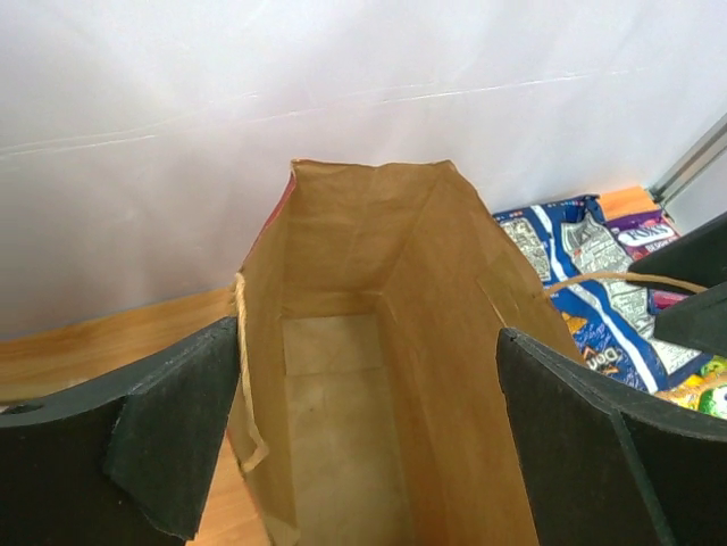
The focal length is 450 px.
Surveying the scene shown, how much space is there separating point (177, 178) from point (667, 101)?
0.577 m

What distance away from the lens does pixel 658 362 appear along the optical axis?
1.659ft

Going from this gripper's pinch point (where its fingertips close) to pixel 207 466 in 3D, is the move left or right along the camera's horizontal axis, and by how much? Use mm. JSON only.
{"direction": "left", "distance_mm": 44}

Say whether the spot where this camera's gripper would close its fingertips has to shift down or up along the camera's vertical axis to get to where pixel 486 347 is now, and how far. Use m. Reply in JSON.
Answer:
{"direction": "down", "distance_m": 0.032}

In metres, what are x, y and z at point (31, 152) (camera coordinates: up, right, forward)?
(0.087, -0.238, 0.307)

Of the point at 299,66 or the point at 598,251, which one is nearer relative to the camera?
the point at 299,66

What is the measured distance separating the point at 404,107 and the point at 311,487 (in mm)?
372

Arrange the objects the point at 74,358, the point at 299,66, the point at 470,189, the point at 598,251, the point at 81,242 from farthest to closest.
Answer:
the point at 598,251 > the point at 74,358 > the point at 81,242 > the point at 299,66 > the point at 470,189

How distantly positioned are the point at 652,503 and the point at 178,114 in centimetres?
35.1

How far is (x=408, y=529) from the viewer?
430mm

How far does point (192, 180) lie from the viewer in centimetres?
38.0

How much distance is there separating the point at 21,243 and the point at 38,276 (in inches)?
1.95

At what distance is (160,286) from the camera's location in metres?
0.486

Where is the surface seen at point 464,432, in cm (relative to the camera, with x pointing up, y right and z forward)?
(-12.5, 7.5, 35.6)

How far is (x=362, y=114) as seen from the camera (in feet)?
1.274

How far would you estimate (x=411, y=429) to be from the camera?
446mm

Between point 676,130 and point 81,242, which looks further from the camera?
point 676,130

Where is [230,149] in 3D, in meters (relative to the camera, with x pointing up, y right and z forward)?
(0.106, -0.117, 0.367)

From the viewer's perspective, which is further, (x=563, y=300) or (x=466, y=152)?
(x=563, y=300)

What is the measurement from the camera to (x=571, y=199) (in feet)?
2.081

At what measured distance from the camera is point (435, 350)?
1.296 feet

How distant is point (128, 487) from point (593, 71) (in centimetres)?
52.2

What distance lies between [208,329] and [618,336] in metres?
0.513

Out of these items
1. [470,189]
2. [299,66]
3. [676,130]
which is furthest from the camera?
[676,130]

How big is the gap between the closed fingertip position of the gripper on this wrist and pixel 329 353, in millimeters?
368

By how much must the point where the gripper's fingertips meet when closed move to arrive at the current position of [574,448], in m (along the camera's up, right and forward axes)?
(-0.018, 0.044, -0.057)

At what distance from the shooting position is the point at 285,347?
1.649 ft
